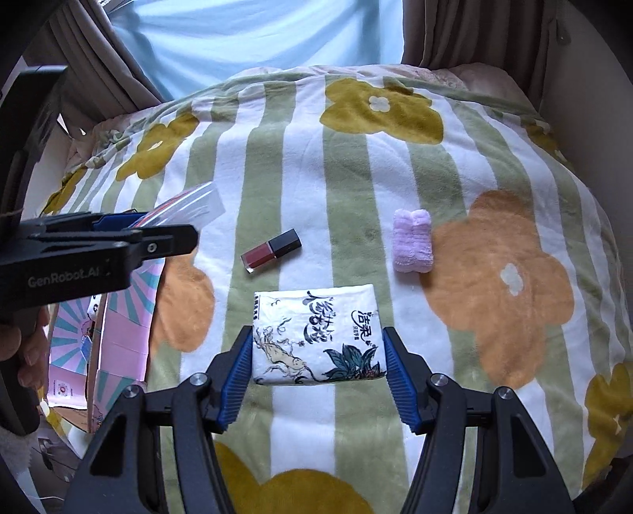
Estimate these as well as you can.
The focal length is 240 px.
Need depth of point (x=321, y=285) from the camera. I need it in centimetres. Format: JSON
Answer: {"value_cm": 30.4}
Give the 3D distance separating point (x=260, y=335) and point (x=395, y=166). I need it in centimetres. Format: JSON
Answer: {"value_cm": 32.8}
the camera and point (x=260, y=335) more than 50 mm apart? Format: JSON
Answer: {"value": true}
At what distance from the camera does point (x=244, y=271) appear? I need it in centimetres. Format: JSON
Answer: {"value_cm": 32.7}
